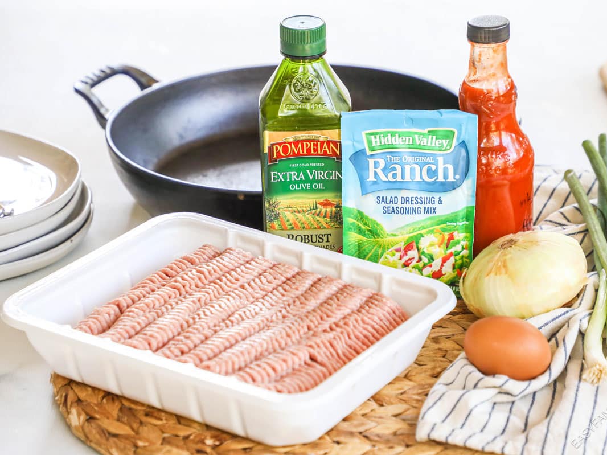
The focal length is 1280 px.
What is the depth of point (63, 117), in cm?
139.0
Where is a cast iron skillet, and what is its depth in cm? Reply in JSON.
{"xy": [218, 133], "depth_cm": 120.7}
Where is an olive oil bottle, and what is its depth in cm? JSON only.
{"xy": [302, 139], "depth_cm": 95.4}
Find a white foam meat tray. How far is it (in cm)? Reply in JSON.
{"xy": [200, 384], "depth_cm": 80.6}
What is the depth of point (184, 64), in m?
1.53
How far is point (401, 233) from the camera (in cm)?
96.2
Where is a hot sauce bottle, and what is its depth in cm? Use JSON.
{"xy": [496, 134], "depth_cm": 95.5}
